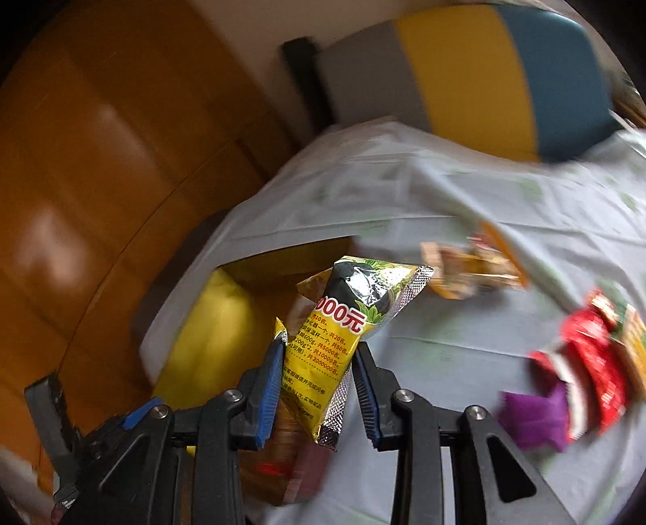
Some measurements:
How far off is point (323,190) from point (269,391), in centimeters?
roughly 46 cm

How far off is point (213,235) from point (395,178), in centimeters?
roughly 55 cm

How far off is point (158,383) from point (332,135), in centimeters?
roughly 94 cm

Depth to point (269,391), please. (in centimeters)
roughly 8 cm

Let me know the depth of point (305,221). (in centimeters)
roughly 46 cm

